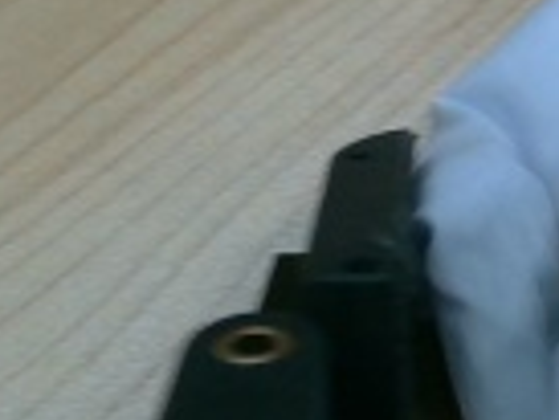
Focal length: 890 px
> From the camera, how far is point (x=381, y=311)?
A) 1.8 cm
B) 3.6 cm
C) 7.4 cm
C)
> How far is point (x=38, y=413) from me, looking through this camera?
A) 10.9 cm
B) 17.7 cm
A)
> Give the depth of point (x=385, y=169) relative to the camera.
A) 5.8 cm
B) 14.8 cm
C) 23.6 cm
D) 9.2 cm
D)
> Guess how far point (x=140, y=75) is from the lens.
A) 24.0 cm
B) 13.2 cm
B)
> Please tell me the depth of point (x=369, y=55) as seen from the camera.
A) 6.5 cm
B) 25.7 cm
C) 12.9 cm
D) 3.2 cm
C)
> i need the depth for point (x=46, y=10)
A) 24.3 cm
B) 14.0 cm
B)
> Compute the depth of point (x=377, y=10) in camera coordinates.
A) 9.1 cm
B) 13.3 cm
B)
